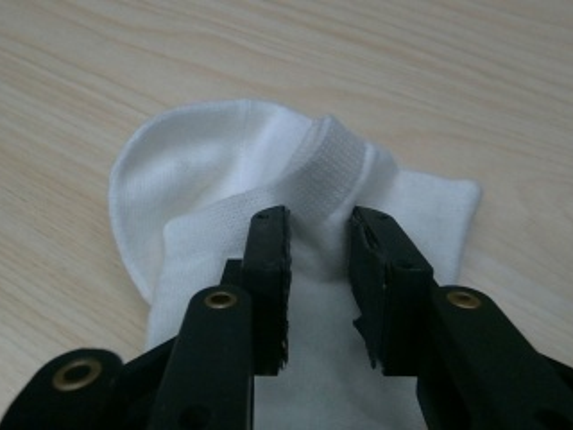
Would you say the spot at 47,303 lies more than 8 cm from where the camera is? yes
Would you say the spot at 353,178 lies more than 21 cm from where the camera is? no
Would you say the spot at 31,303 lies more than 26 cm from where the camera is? no
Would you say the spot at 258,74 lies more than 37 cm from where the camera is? no
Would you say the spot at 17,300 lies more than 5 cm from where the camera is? yes
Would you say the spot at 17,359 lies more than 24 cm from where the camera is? no
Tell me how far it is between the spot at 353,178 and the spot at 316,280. 2.8 cm
